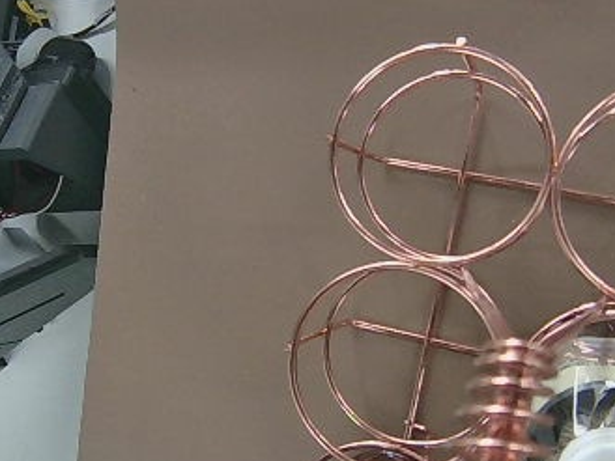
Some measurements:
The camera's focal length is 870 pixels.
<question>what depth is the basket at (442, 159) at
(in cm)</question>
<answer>Its depth is about 46.1 cm.</answer>
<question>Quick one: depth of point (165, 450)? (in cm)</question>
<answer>It's 49.8 cm away.</answer>
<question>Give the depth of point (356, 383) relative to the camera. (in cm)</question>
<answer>Depth: 47.1 cm.</answer>
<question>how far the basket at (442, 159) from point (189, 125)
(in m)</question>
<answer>About 0.144 m, straight-line.</answer>
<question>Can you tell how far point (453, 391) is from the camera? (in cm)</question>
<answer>Maybe 45.8 cm.</answer>
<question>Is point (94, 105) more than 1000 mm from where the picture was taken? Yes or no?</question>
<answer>no</answer>
